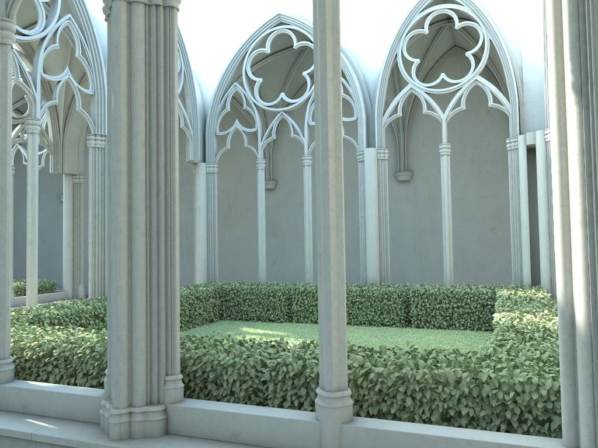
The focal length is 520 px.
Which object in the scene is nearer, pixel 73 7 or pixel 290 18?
pixel 73 7

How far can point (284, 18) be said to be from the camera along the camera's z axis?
519 inches

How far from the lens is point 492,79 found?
15278mm

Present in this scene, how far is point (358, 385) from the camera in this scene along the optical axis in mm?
3988

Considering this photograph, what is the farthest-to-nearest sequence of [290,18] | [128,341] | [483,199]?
[483,199], [290,18], [128,341]

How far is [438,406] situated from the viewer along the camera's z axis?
12.8 feet

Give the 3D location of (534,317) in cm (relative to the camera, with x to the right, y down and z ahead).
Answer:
(292, 116, 643)

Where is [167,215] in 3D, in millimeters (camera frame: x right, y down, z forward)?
(-1066, -69, 4211)

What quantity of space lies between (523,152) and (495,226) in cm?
473

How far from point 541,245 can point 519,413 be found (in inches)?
301

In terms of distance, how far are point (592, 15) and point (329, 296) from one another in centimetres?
234

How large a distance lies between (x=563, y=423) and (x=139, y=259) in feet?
10.4

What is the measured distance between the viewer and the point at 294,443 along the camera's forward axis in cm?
370

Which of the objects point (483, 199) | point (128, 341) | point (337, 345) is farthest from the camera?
point (483, 199)

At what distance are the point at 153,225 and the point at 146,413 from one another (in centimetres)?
148

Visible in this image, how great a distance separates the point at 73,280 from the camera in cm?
1536

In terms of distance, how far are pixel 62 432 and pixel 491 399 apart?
10.9 ft

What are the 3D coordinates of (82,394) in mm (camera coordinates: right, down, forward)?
(-1854, 1459, 4439)

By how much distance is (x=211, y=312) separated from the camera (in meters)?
12.1

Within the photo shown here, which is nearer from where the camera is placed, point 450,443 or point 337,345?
point 450,443

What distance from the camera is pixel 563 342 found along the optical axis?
10.3ft

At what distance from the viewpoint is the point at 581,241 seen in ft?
9.91

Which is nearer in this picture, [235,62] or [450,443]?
[450,443]
